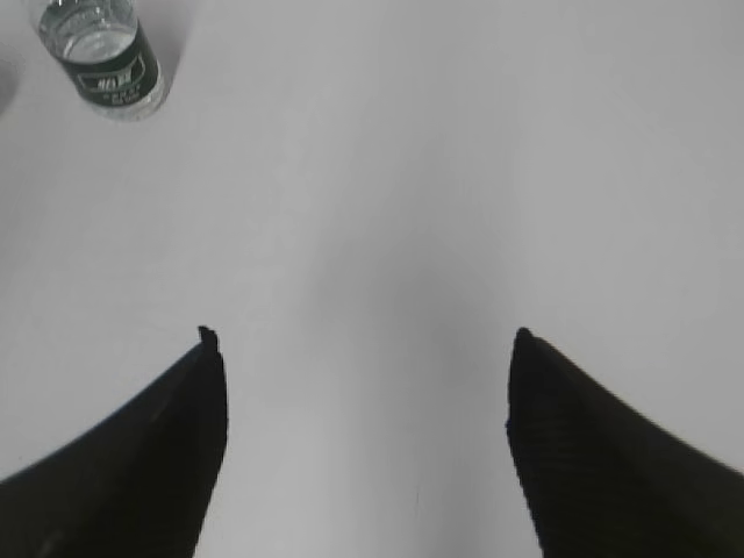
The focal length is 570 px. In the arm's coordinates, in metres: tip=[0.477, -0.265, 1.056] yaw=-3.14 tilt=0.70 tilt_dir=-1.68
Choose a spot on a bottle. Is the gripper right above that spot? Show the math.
Bottle: at (108, 59)
Spot straight below the gripper: (322, 402)
Error right in the image ≈ -0.146 m
Error up in the image ≈ 0.221 m
Image right, in the arm's axes = (cos(yaw), sin(yaw)) = (cos(-3.14), sin(-3.14)) = (-1.000, -0.002)
Image up, in the arm's axes = (-sin(yaw), cos(yaw)) = (0.002, -1.000)
Move = error right * image right + error up * image up = -0.146 * (-1.000, -0.002) + 0.221 * (0.002, -1.000) = (0.146, -0.221) m
Target = tip + move = (0.477, -0.265) + (0.146, -0.221) = (0.623, -0.486) m
Length of the move = sqrt(0.146^2 + (-0.221)^2) = 0.265 m
Lined up (within 0.02 m)? 0.265 >= 0.02, so no
